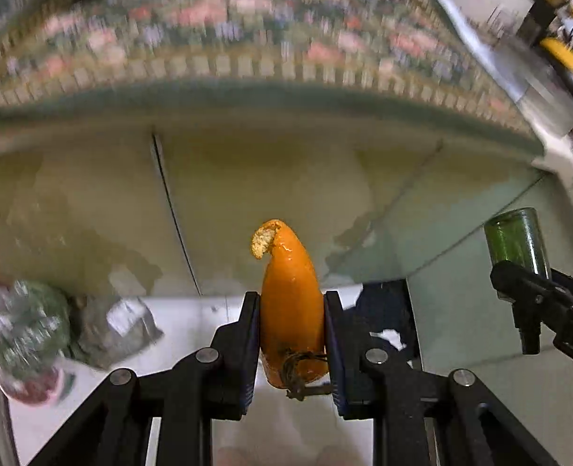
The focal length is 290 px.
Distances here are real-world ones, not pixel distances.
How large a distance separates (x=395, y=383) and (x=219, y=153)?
25.3 cm

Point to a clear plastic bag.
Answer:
[24,330]

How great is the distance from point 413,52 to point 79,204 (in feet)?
1.475

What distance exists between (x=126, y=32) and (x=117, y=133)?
0.101 m

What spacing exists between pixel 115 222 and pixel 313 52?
327 mm

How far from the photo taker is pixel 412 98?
21.5cm

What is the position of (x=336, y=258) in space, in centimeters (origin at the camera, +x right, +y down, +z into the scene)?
(10.7, 5.6, 61.4)

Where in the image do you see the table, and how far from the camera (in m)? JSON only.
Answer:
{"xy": [217, 42], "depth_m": 0.197}

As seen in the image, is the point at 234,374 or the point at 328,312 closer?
the point at 234,374

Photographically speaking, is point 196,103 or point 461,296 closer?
point 196,103

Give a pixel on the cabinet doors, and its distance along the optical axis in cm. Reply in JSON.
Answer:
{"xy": [104, 217], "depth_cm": 33.5}

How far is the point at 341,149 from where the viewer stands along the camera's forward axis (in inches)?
11.22

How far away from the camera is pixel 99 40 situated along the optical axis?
0.594 feet

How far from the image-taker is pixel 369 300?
2.924ft

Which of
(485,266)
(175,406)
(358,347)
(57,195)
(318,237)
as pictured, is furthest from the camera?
(485,266)

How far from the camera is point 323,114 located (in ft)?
0.706

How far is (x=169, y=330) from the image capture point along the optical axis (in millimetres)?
743

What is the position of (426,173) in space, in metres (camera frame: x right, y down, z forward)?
(0.183, -0.077, 0.341)

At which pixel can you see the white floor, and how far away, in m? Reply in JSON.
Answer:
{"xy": [293, 434], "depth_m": 0.664}

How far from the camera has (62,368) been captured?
56.5 centimetres

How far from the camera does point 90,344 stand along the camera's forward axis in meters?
0.612
